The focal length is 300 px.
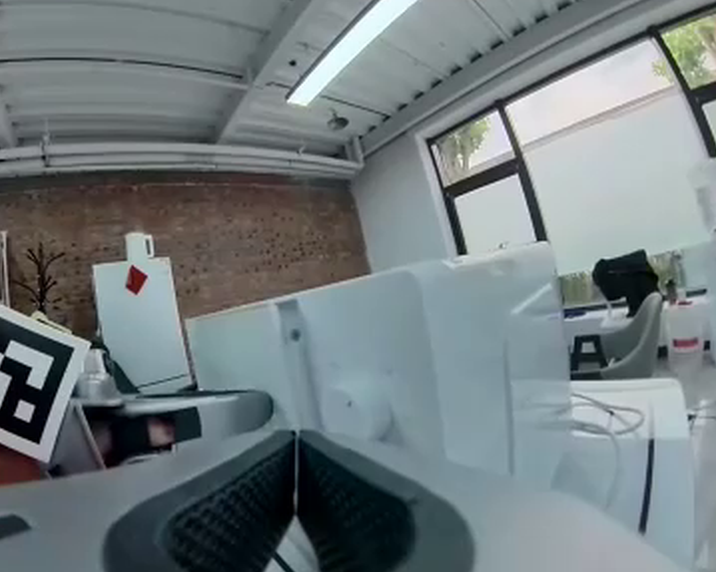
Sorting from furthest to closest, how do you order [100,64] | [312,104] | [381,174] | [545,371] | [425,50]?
[381,174] > [312,104] > [425,50] > [100,64] > [545,371]

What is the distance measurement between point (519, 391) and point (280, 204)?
10.795ft

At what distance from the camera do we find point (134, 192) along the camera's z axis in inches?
85.64

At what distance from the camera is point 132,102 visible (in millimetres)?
1774

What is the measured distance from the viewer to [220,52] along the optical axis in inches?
66.80

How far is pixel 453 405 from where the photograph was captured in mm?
135

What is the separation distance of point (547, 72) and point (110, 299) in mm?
4080

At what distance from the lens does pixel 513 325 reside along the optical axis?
19.9 centimetres

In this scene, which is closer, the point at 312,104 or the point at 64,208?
the point at 64,208

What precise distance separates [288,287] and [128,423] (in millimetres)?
3034

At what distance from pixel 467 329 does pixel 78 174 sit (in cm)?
313.1

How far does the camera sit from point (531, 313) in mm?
233

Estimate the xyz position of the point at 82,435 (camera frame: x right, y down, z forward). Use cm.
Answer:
(-12.7, 7.4, 9.8)

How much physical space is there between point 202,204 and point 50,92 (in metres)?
1.632

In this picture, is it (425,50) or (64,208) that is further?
(425,50)

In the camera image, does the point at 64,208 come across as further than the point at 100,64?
Yes

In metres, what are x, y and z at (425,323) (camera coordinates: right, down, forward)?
(0.029, 0.016, 0.130)

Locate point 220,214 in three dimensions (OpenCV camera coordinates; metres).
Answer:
(-1.333, -0.718, 2.713)

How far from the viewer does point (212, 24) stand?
144.0 cm

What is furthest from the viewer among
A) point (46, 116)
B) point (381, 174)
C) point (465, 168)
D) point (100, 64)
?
point (381, 174)

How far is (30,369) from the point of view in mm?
88

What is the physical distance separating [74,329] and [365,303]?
2.709 metres

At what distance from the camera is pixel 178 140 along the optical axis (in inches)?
98.35
